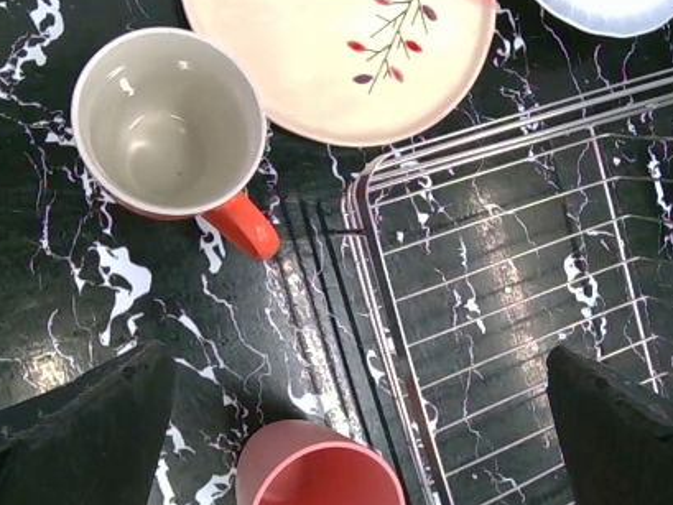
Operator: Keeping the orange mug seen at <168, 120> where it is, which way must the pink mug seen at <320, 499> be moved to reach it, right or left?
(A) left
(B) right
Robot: A
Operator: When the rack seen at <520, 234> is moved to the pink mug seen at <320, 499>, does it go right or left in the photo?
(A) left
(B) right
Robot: A
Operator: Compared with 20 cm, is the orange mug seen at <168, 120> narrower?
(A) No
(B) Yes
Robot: B
